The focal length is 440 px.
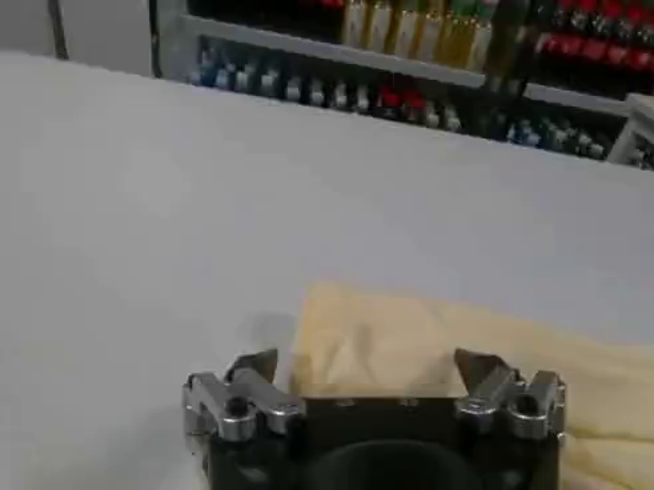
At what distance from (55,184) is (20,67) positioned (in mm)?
289

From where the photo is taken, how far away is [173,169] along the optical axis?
40.0 cm

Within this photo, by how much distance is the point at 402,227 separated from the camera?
38.8 cm

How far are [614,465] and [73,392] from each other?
27.7 centimetres

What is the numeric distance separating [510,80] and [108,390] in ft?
4.162

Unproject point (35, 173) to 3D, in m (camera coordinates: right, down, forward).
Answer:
(-0.231, -0.057, 0.356)

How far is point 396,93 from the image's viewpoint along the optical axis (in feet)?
4.583

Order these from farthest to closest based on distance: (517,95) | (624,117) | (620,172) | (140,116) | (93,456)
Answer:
(624,117) → (517,95) → (620,172) → (140,116) → (93,456)

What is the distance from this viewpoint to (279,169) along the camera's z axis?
17.14 inches

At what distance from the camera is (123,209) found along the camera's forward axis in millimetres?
339

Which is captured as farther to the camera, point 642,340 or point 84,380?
point 642,340

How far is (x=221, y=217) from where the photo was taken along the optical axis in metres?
0.351

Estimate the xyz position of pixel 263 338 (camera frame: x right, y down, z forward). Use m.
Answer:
(-0.037, 0.055, 0.259)

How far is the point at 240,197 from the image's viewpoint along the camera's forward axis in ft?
1.246

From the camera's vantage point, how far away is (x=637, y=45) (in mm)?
1230

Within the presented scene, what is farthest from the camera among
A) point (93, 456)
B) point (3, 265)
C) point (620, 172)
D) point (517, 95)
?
point (517, 95)

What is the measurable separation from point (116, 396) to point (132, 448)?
30 mm

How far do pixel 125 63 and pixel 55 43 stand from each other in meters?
0.277

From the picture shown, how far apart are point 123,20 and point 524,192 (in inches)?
73.10

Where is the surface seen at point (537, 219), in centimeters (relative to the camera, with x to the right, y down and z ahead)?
(21.8, -2.7, 44.7)

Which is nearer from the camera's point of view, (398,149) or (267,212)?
(267,212)

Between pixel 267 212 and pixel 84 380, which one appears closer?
pixel 84 380

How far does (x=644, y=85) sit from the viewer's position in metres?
1.299
